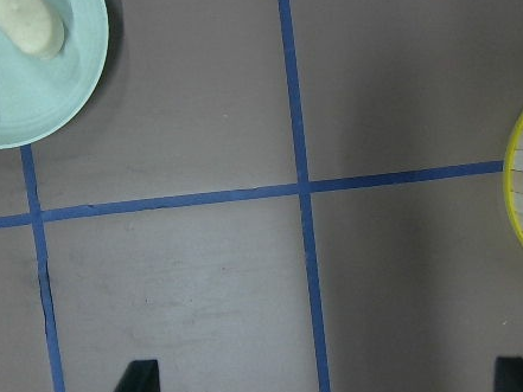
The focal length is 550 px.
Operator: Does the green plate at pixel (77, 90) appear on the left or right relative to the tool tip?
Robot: left
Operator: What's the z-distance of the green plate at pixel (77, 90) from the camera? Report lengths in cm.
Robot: 47.6
